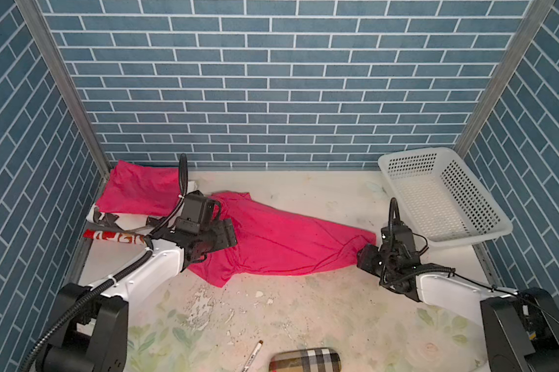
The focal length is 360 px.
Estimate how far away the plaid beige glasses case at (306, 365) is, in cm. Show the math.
True size ≈ 16.5 cm
Edges: (269, 368), (342, 362)
Size in pixels = sqrt((342 - 269)^2 + (368 - 362)^2) = 73 px
Distance = focal length * true size / size in pixels = 360 * 16.5 / 73 = 81.4 cm
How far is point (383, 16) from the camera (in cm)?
87.8
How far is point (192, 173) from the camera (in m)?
1.230
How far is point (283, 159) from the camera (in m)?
1.248
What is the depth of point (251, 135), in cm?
116.9
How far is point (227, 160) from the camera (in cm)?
125.0
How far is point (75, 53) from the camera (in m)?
0.947
